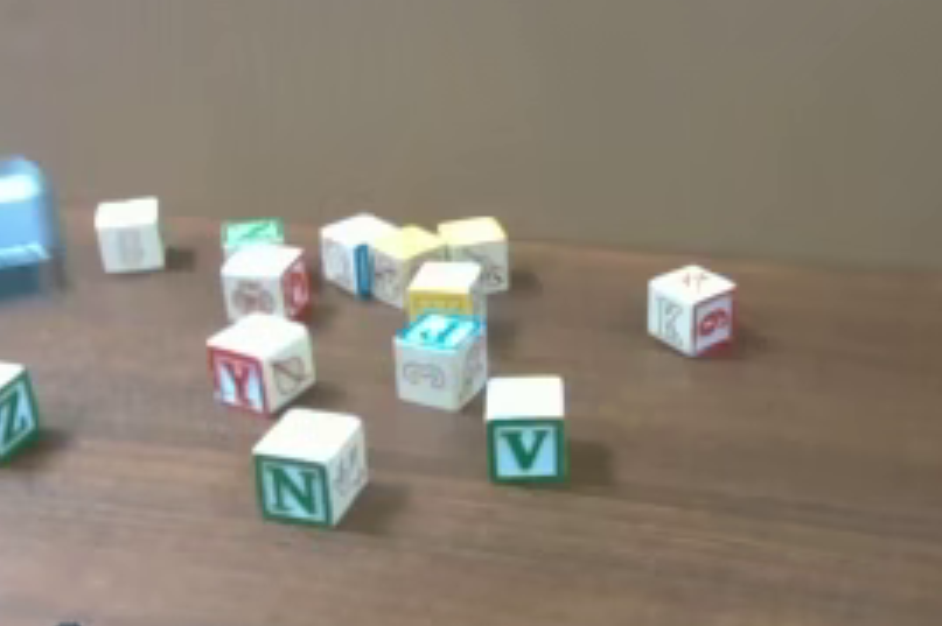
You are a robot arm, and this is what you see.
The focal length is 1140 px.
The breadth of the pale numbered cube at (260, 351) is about 41 millimetres.
